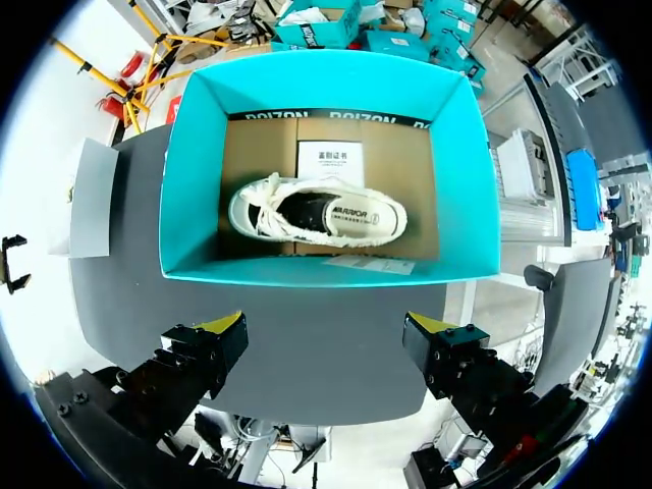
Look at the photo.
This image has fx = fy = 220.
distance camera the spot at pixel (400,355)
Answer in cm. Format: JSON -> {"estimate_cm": 35.1}
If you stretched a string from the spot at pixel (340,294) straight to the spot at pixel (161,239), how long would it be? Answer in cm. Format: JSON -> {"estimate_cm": 27.7}
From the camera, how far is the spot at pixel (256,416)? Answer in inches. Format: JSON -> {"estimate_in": 13.8}
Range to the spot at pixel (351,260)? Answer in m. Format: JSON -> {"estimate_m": 0.302}
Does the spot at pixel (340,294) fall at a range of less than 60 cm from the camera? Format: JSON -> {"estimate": true}
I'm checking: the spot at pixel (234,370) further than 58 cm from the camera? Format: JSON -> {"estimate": false}
